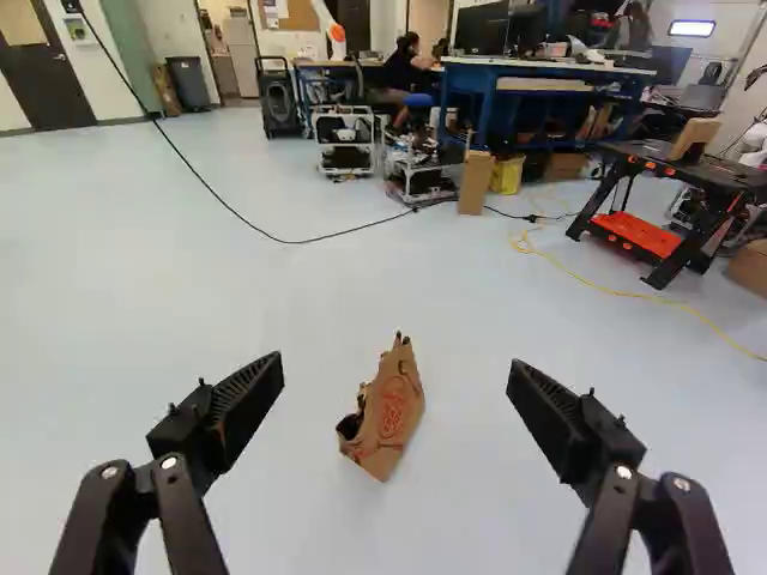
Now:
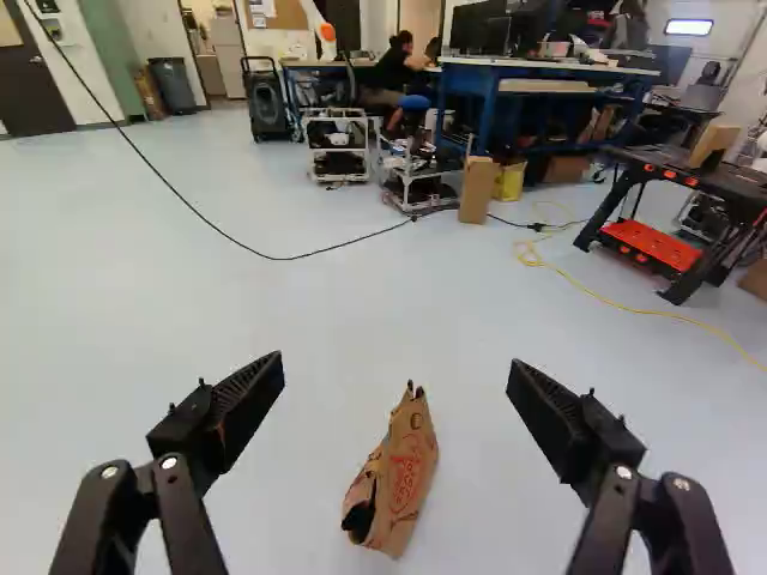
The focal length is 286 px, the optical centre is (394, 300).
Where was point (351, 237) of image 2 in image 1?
[356, 225]
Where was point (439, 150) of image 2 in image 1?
[441, 145]
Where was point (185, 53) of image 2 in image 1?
[200, 52]
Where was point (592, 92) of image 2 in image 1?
[589, 91]
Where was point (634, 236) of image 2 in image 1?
[622, 226]
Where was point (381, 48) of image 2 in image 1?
[389, 49]
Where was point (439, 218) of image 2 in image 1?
[439, 209]
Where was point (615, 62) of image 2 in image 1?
[611, 62]
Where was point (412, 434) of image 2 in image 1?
[398, 377]
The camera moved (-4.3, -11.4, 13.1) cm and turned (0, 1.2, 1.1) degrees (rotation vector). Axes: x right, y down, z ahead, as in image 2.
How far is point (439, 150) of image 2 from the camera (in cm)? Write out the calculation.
Same point in image 1: (441, 145)
Lens distortion: small
Corrected for the turn = (441, 145) rotated by (0, -1.2, -1.1) degrees = (432, 145)
Shift in x = 432 - 439 = -7 px, too small to triangulate
Depth ~ 230.6 cm
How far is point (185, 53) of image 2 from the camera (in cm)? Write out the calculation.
Same point in image 1: (200, 52)
Lens distortion: too large to triangulate
Depth ~ 492.2 cm
